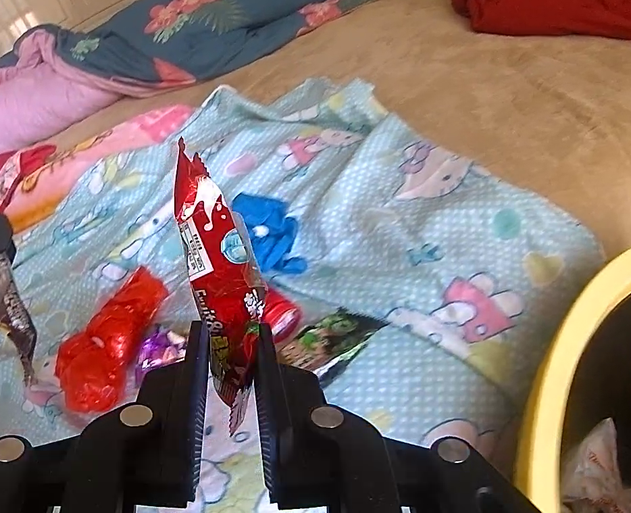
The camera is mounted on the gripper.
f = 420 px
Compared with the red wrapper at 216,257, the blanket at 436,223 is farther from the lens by 16 centimeters.
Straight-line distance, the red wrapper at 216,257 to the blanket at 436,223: 21 centimeters.
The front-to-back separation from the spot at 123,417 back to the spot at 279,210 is 27 centimeters.
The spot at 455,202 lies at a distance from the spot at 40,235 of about 48 centimeters.
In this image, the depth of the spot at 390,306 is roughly 26 centimeters.
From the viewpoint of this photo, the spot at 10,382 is 31 centimeters away.
